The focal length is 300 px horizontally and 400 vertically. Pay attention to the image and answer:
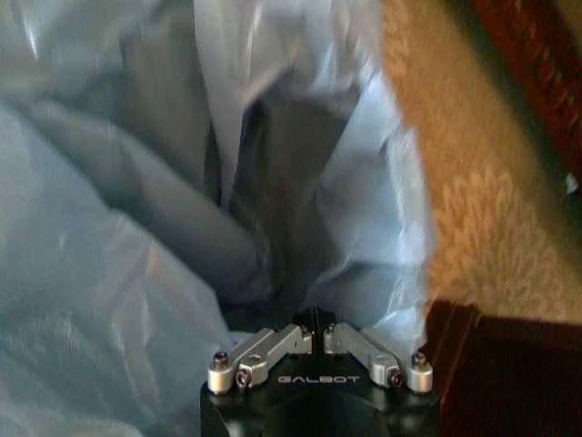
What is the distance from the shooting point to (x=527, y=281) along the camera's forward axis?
24.36 inches

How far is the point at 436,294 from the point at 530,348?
0.493 ft

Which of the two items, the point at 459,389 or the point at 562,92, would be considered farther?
the point at 562,92

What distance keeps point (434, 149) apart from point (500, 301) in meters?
0.264

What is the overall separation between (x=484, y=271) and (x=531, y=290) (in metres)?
0.154

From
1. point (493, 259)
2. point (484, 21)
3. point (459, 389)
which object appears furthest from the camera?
point (493, 259)

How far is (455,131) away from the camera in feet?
1.877

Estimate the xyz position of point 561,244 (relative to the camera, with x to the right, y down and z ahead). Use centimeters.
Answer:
(61.5, 3.5, 67.5)

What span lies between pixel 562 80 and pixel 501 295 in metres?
0.303

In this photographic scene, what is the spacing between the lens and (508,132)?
63.1 centimetres

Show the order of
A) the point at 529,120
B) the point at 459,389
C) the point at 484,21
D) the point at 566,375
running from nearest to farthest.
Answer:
the point at 566,375 < the point at 459,389 < the point at 484,21 < the point at 529,120

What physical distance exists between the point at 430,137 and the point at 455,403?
0.338 m

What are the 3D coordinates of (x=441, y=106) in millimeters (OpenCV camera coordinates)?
(283, -169, 563)

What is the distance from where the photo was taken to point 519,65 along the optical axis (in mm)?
512

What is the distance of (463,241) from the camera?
21.64 inches

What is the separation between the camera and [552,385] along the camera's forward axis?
13.64 inches

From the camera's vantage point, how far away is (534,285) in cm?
62.6

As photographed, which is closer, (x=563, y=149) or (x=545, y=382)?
(x=545, y=382)

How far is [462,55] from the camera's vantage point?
1.953ft

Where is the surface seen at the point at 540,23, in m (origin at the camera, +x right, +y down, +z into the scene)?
(0.393, -0.239, 0.468)

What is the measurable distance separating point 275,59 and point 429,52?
0.515 meters

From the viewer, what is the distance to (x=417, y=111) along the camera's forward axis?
0.539m

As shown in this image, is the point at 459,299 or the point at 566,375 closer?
the point at 566,375
